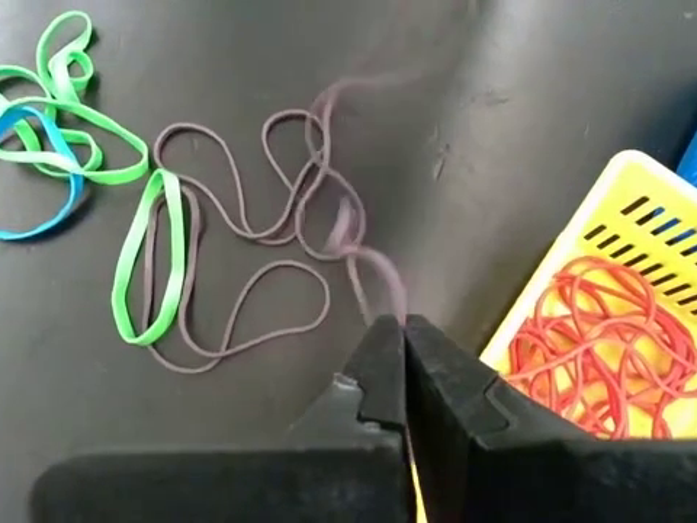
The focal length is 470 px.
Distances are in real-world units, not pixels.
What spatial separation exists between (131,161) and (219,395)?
117 mm

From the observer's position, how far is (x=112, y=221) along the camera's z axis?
21.5 cm

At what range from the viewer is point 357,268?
0.707 ft

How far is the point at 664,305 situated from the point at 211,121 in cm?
22.8

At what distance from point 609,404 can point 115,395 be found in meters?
0.209

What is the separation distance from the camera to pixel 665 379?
20.2 cm

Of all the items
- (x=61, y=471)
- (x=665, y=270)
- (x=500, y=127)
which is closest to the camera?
(x=61, y=471)

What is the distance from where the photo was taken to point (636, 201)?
18.3cm

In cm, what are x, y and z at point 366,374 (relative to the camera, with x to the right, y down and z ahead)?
(0.3, 1.8, 7.6)

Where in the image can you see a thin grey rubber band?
(251,233)

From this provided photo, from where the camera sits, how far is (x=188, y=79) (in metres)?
0.234

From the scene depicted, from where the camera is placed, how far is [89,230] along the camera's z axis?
0.214m

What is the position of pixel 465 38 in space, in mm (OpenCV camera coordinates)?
(62, -118, 248)

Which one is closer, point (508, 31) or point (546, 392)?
point (546, 392)

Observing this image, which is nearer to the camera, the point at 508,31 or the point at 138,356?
the point at 138,356

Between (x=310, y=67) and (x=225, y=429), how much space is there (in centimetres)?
17.6

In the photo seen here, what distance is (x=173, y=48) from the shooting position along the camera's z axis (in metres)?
0.238

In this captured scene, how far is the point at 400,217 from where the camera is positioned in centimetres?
22.2
